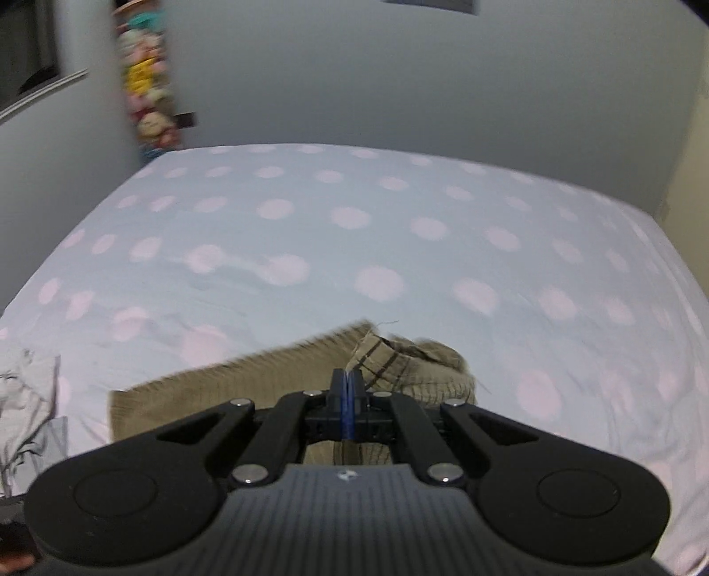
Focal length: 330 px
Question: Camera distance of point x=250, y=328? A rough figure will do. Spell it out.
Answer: Forty-three centimetres

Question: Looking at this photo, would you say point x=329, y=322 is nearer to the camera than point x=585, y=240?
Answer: Yes

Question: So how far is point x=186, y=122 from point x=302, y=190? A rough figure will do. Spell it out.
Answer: One hundred sixty centimetres

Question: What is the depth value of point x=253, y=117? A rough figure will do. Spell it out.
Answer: One hundred fifty-four centimetres

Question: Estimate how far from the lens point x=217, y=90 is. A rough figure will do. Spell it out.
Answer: One hundred forty-seven centimetres

